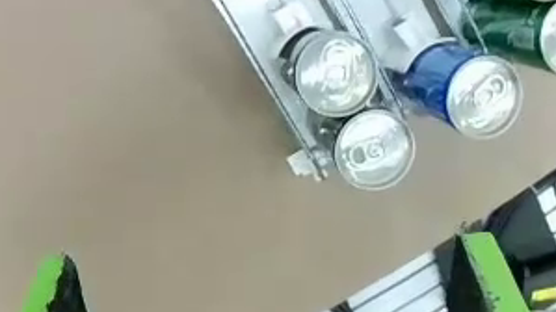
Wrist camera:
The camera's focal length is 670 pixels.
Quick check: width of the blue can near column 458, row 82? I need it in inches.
approximately 1.9 inches
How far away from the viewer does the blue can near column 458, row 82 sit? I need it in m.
approximately 0.392 meters
